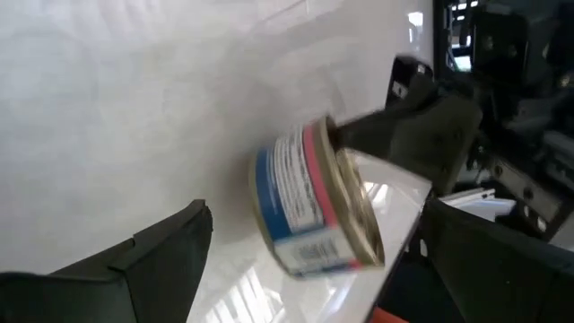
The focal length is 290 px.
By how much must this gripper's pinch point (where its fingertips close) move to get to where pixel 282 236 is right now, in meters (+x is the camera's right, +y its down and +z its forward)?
(-0.013, 0.016, 0.033)

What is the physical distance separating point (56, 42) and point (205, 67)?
6.0 centimetres

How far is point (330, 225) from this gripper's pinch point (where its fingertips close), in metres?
0.03

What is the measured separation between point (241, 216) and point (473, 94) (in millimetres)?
154

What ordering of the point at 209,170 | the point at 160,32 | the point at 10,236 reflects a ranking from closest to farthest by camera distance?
1. the point at 10,236
2. the point at 160,32
3. the point at 209,170

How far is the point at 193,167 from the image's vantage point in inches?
5.63

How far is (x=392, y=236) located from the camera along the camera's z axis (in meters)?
0.40

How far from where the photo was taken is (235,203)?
0.17 meters

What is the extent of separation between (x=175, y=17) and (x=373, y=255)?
0.469 ft

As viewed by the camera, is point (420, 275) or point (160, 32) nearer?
point (160, 32)

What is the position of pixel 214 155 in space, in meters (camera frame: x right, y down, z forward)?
(-0.039, -0.005, 0.153)

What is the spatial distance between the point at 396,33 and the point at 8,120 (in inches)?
14.61

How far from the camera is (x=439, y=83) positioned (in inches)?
7.39

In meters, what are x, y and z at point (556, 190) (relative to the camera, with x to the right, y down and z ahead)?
(0.127, 0.013, 0.137)

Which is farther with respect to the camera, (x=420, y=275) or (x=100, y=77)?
(x=420, y=275)

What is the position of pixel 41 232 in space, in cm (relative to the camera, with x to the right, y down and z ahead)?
(-8.5, 2.3, 9.8)

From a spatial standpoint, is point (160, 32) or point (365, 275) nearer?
point (160, 32)

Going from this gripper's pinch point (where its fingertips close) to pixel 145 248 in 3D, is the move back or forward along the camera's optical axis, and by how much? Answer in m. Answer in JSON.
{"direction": "back", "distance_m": 0.042}

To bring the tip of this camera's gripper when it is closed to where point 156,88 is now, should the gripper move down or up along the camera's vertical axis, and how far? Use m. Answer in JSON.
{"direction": "up", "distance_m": 0.052}

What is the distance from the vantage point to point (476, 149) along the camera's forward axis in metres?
0.17

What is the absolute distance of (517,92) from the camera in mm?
158

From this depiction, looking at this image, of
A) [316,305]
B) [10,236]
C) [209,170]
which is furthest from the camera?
[316,305]

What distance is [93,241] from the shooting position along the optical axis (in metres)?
0.11

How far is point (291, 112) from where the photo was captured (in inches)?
7.91

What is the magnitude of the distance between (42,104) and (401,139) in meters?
0.17

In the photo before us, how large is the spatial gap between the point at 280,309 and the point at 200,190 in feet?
0.39

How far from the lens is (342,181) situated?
0.14 metres
